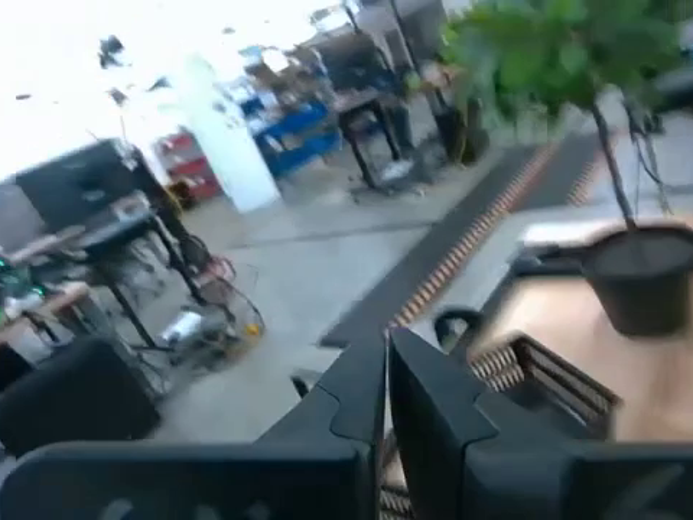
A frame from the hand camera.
Relative to the camera, point (573, 98) sits at a depth of 0.40 m.
Relative to the camera, point (686, 267) sits at a depth of 0.50 m.
Relative to the camera, point (374, 114) sits at a depth of 4.20 m.
Relative to the camera, point (233, 161) sits at a depth of 4.73 m.
Relative to the camera, point (657, 341) sits at a depth of 0.54 m.
Relative to the camera, point (251, 58) sits at a depth of 4.63 m.
